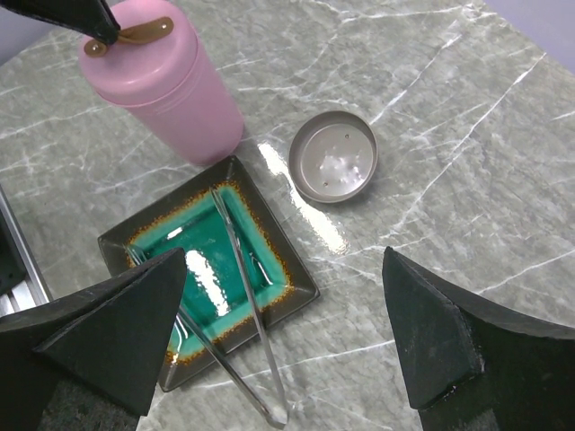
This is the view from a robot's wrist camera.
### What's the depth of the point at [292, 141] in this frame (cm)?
44.1 centimetres

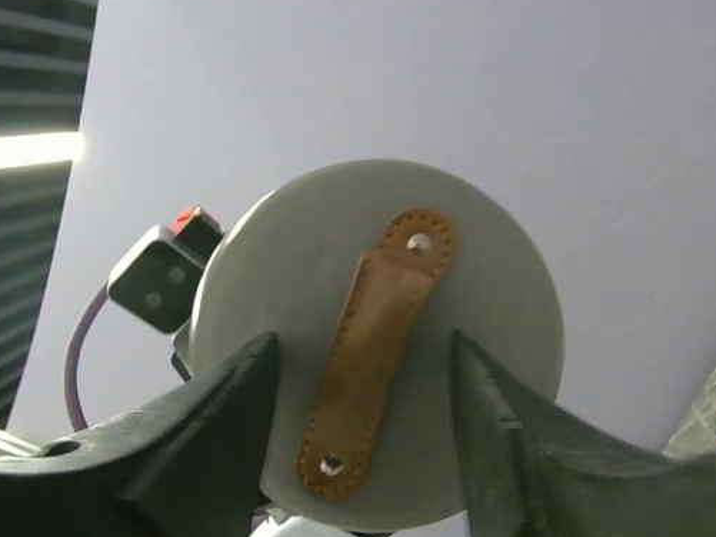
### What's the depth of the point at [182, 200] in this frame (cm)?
73.8 centimetres

